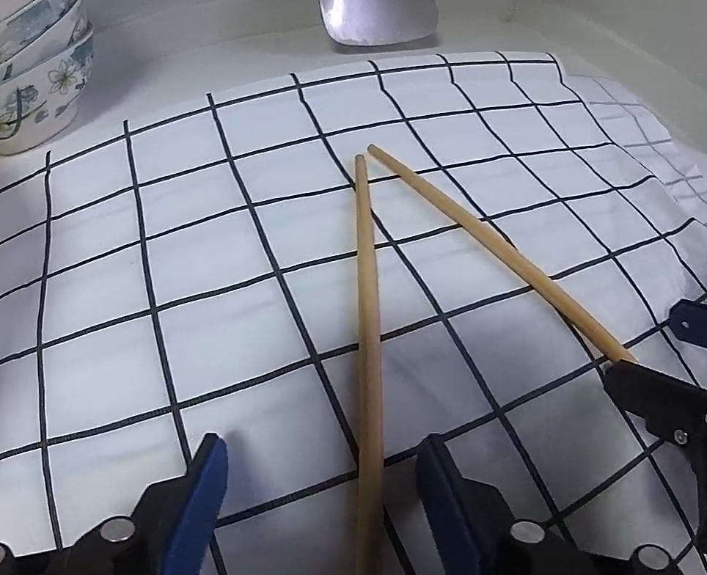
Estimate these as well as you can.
Looking at this photo, what's the depth of the spot at (45,221) in mm? No need to be exact. Number only.
178
Compute the norm of the vector from the spot at (235,251) to the spot at (606,158). In mm, please. No need to be exact. Number only.
224
Work out how far the spot at (15,296) is from the camera's viewpoint. In mm, please. No need to be exact. Number only.
150
How far apart, point to point, are the spot at (15,296) and the spot at (128,441) in mm? No need to be exact. Number only.
92
Along the viewing direction, how far away is the spot at (606,158) in mm? No need to be exact. Number only.
239
Could you estimate how far the spot at (613,427) is from the camera in mm? No need to be exact. Number only.
131
Checking: how far is the spot at (128,441) from my camera right now in mm? No need to be exact. Number only.
118
